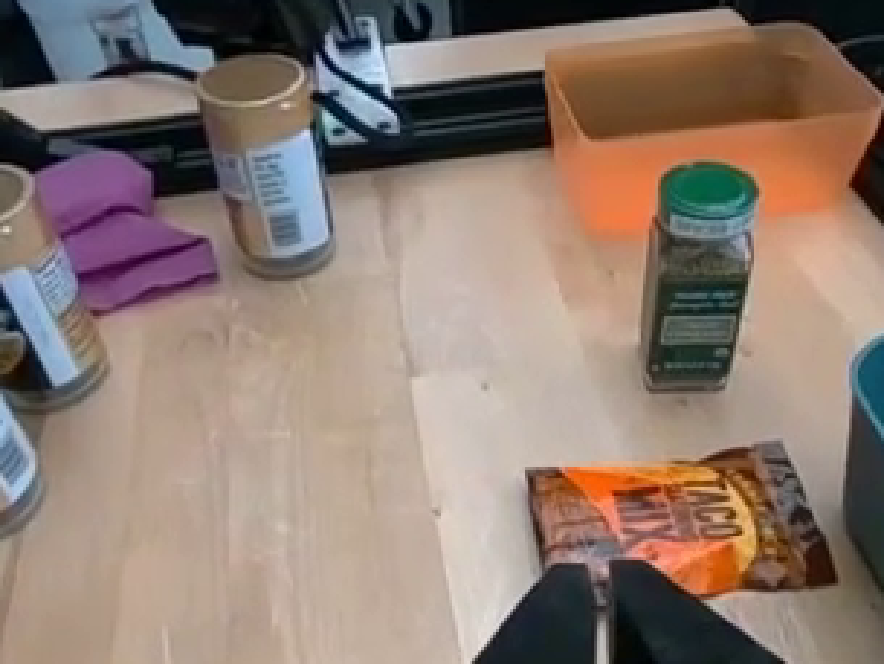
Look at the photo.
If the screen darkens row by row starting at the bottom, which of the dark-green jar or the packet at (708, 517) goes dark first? the packet
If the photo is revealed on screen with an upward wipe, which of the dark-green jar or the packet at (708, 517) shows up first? the packet
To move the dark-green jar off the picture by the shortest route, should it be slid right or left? right
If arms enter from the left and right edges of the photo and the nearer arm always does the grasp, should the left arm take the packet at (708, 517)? no
